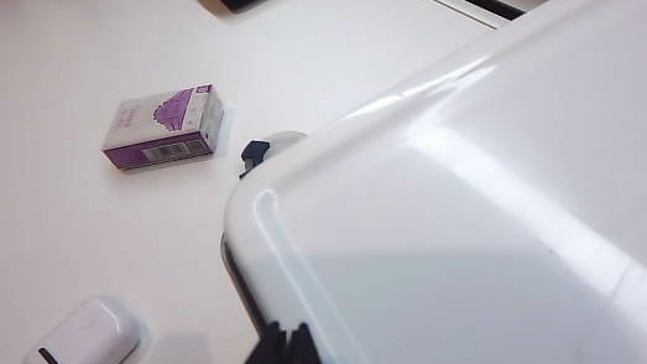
The physical width of the white-and-purple box comes out to 5.5 cm.
The span of the white-and-purple box along its longest direction is 8.3 cm.
The camera is separated from the white-and-purple box by 40.2 cm.
